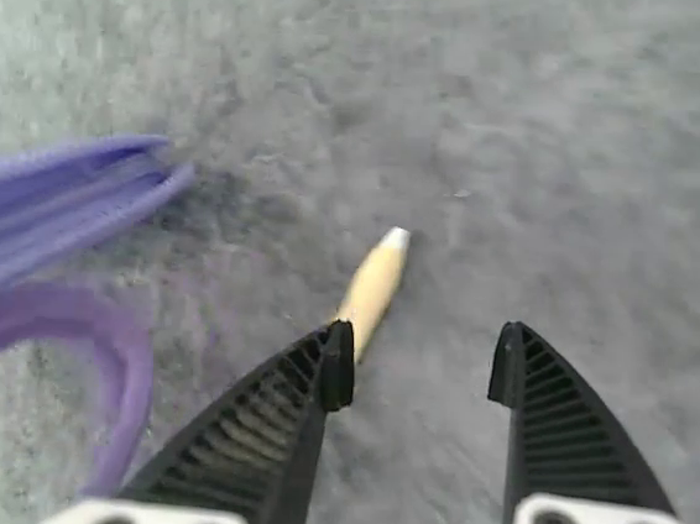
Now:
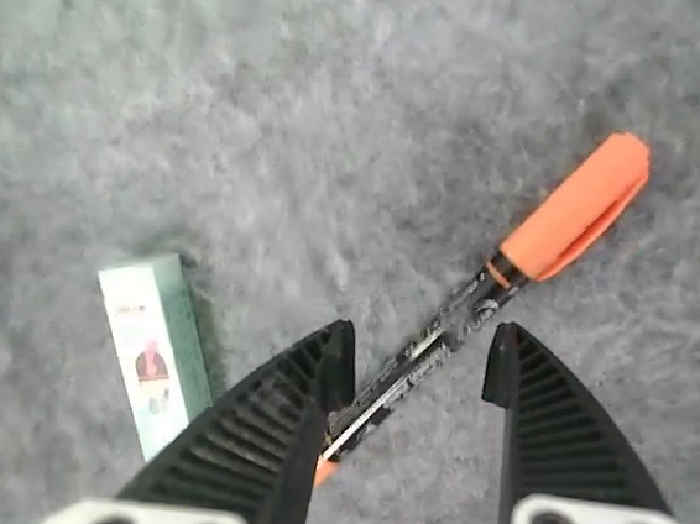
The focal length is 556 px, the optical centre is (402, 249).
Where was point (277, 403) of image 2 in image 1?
on the gripper
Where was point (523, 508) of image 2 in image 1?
on the gripper
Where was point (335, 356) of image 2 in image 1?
on the gripper
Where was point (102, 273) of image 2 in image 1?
out of view
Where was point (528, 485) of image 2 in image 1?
on the gripper
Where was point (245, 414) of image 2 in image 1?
on the gripper
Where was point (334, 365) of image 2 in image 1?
on the gripper
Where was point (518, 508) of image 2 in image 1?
on the gripper
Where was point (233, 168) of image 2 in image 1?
hidden
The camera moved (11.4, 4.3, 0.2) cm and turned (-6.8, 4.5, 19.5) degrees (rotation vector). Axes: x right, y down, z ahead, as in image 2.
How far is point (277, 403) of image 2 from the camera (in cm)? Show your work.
Same point in image 1: it moves with the camera, so can't triangulate
Depth by eye ≈ 10.2 cm
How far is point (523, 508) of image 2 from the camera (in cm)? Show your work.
Same point in image 1: it moves with the camera, so can't triangulate
Depth by eye ≈ 7.5 cm
